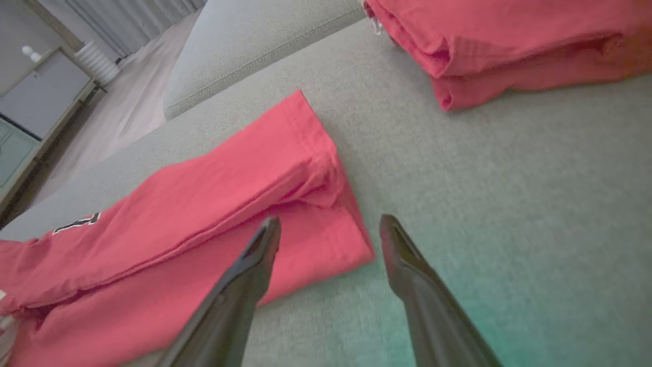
1. Quick sanity check: the point at (544, 217) more than 50mm out from the camera?
yes
2. What distance separates the point at (602, 109) from the camera (mm)?
128mm
3. From the camera, how far is the point at (129, 254) (mm)?
167mm
4. the camera and the point at (81, 81) less than 990mm apart?
no
5. how far the point at (126, 322) from the point at (129, 254)
Answer in mm.
44mm
